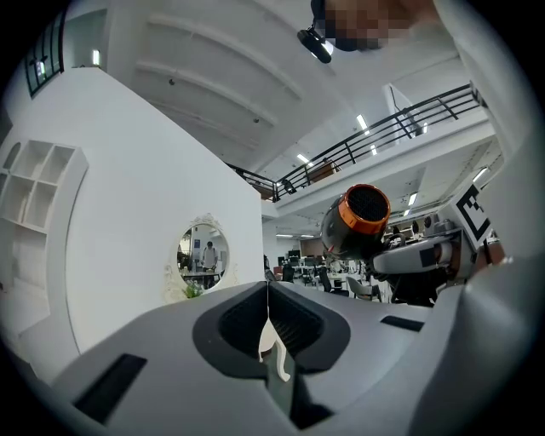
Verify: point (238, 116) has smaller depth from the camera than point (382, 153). no
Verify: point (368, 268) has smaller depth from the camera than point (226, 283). yes
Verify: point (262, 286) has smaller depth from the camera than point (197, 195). yes
